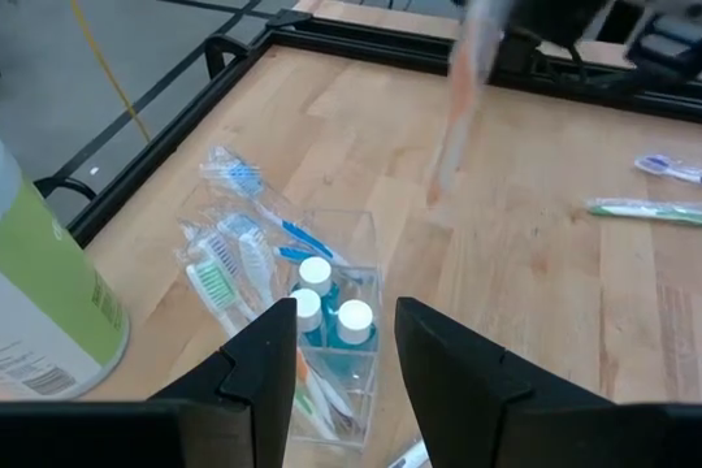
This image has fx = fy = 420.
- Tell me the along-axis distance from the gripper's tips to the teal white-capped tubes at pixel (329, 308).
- About 16.0 centimetres, forward only.
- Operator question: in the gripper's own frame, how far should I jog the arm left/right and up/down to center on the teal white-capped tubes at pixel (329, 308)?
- Move the gripper 0.6 centimetres to the right and 9.0 centimetres down.
